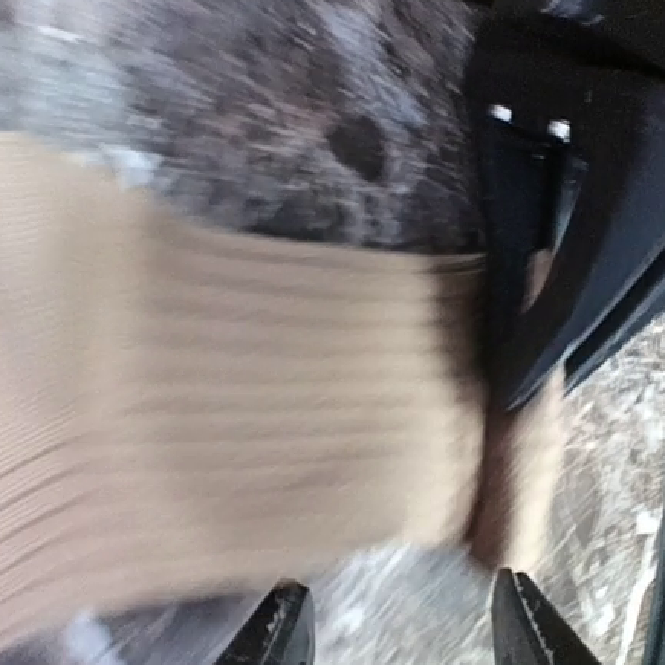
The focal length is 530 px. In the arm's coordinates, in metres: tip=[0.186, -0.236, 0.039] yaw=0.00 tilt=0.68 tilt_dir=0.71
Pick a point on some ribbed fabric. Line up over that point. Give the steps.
Ribbed fabric: pixel (171, 410)
Going straight down, the gripper lands at: (345, 552)
Error right in the picture ≈ -0.037 m
Error up in the picture ≈ 0.038 m
Picture right, in the arm's axes = (cos(yaw), sin(yaw)) = (cos(0.00), sin(0.00)) = (1.000, 0.000)
Picture up, in the arm's axes = (-sin(yaw), cos(yaw)) = (0.000, 1.000)
Move = error right × picture right + error up × picture up = -0.037 × (1.000, 0.000) + 0.038 × (0.000, 1.000) = (-0.037, 0.038) m
Target = tip + move = (0.186, -0.236) + (-0.037, 0.038) = (0.149, -0.198) m
Length of the move = √((-0.037)² + 0.038²) = 0.053 m
Lined up already (within 0.02 m)? 0.053 ≥ 0.02, so no
